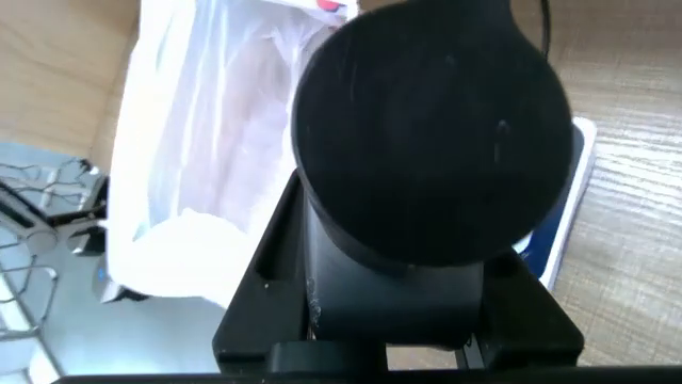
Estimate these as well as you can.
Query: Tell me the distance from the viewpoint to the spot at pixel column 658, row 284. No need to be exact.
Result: around 20 cm
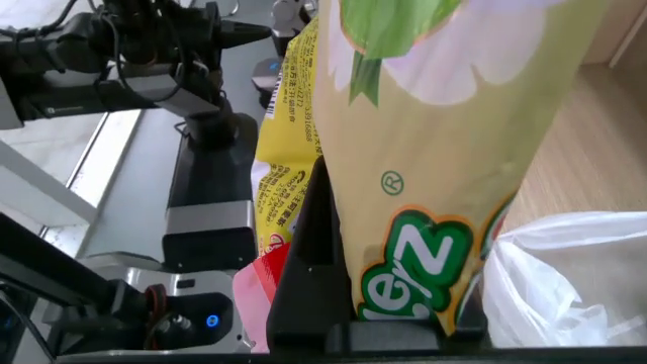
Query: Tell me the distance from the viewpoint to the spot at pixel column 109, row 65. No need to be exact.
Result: around 46 cm
